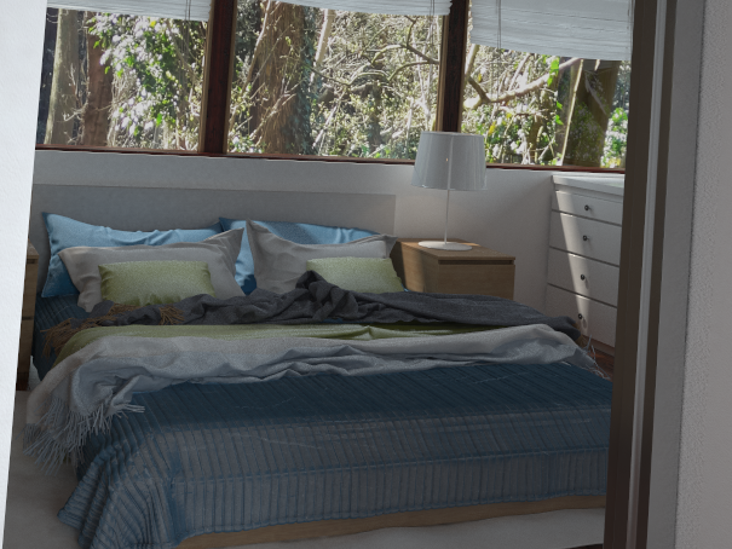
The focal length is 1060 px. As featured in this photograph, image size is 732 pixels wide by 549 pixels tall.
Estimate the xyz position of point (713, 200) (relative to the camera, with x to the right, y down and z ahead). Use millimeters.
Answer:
(474, -101, 1451)

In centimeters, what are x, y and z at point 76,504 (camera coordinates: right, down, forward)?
(-78, 61, 306)

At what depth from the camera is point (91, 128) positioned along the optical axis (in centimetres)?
519

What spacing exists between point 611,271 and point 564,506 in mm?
2333

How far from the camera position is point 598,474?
11.5ft

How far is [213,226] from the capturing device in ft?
17.2

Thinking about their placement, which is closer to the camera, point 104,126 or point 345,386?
point 345,386

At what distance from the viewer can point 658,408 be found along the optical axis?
1515mm

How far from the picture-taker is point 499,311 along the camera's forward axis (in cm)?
439

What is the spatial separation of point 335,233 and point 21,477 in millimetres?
2330

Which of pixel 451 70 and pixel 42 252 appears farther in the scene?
pixel 451 70

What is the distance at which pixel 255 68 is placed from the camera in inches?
215

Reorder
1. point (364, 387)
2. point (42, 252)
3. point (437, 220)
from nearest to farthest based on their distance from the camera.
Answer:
1. point (364, 387)
2. point (42, 252)
3. point (437, 220)

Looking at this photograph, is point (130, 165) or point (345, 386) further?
point (130, 165)

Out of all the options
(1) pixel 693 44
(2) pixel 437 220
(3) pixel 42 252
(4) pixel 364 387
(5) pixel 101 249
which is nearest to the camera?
(1) pixel 693 44

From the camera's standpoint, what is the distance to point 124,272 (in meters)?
4.49

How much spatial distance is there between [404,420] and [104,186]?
2364 millimetres

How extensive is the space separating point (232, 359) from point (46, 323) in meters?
1.25

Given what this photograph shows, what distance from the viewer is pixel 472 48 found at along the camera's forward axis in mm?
5928

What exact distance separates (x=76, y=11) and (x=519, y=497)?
3.16 meters

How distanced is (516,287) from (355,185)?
3.83 ft

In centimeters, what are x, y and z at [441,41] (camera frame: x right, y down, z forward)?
(43, -130, 584)

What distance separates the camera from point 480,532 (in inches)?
131
